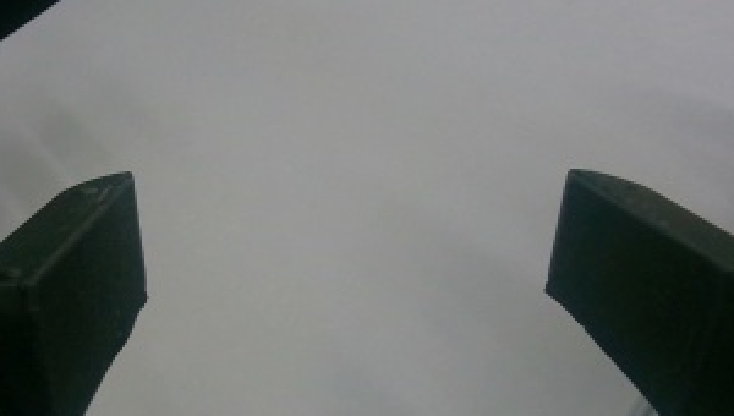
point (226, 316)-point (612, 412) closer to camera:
point (612, 412)
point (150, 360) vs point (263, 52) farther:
point (263, 52)
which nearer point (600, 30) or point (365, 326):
point (365, 326)
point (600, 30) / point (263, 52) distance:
21.1 centimetres
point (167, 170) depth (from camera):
31.6 centimetres
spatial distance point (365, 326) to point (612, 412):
9.5 centimetres
